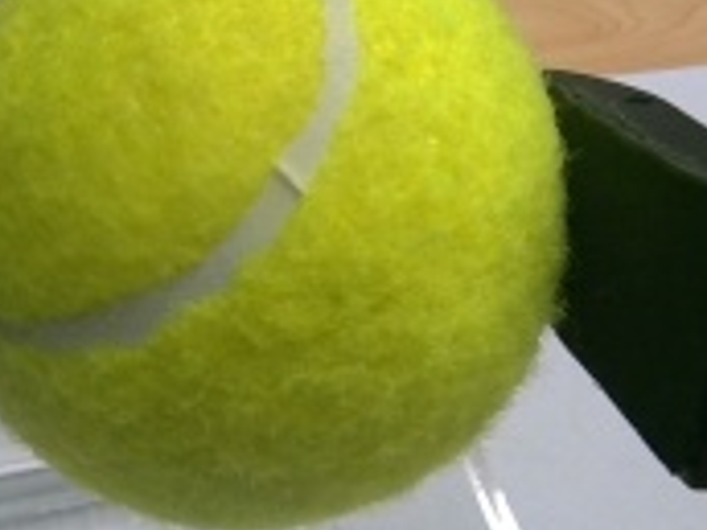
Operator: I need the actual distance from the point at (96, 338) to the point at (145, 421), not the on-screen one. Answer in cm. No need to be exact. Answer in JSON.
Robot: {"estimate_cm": 1}
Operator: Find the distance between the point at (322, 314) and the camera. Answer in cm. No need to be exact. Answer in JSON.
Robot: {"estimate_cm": 8}
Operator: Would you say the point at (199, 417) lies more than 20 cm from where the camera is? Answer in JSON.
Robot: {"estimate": false}
